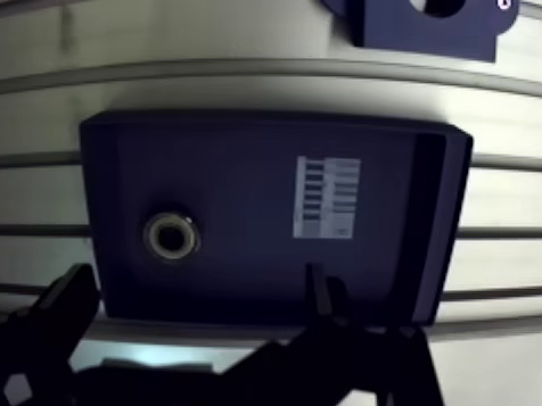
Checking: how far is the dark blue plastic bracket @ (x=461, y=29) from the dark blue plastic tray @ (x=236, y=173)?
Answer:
Approximately 148 mm.
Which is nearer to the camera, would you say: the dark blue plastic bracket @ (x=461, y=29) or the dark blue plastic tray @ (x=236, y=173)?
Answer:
That's the dark blue plastic bracket.
